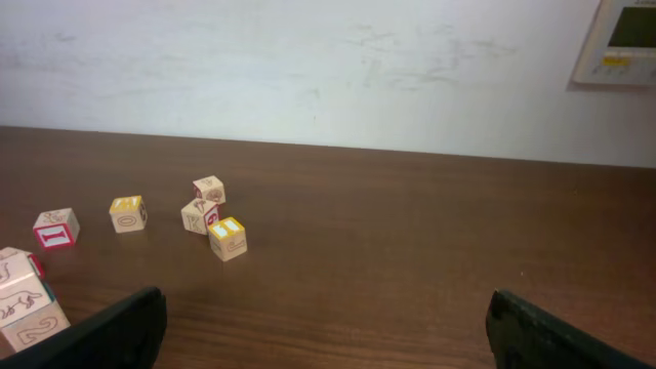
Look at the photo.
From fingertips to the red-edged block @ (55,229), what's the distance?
398 millimeters
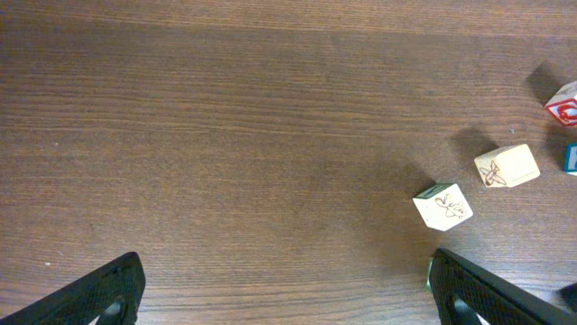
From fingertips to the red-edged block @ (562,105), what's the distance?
328 millimeters
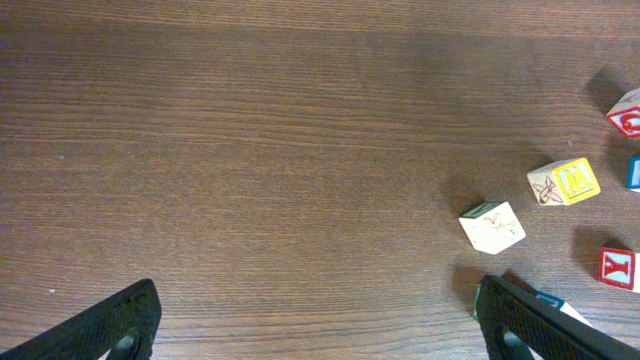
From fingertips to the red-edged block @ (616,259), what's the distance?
298 millimeters
